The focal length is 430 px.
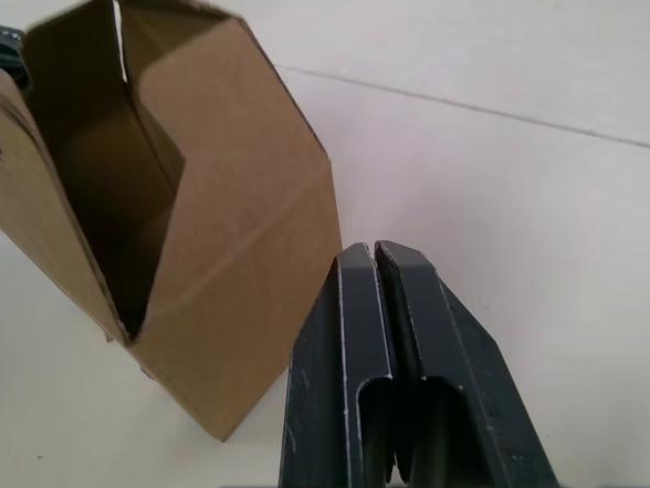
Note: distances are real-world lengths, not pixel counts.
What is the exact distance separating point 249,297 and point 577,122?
0.552 feet

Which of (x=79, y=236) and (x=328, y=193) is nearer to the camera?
(x=79, y=236)

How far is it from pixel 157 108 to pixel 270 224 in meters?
0.037

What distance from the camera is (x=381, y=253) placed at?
10.5 centimetres

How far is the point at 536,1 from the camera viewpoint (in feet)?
0.865

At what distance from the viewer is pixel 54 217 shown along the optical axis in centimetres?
9.2

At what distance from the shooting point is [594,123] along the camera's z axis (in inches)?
7.48

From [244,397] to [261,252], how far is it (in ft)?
0.159

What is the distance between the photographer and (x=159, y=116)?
87 mm

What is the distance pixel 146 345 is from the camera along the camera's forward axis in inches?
3.60

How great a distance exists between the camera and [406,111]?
8.36 inches

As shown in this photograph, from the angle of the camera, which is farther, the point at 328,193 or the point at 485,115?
the point at 485,115

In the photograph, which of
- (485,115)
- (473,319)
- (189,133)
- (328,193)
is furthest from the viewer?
(485,115)

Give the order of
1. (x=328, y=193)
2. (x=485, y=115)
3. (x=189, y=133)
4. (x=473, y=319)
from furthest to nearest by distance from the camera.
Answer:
(x=485, y=115) → (x=328, y=193) → (x=189, y=133) → (x=473, y=319)

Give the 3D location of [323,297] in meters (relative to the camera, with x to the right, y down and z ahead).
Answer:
(0.000, 0.011, 0.089)

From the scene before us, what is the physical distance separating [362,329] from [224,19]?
7.8 cm

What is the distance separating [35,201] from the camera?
97 mm

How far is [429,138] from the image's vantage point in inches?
7.75

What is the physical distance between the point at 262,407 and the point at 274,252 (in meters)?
0.054

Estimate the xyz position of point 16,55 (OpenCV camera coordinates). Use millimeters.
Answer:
(-104, -63, 143)

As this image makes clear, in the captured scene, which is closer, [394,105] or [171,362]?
[171,362]

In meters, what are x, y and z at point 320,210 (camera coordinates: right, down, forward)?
(-0.002, -0.009, 0.119)

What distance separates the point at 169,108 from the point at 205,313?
0.150 ft
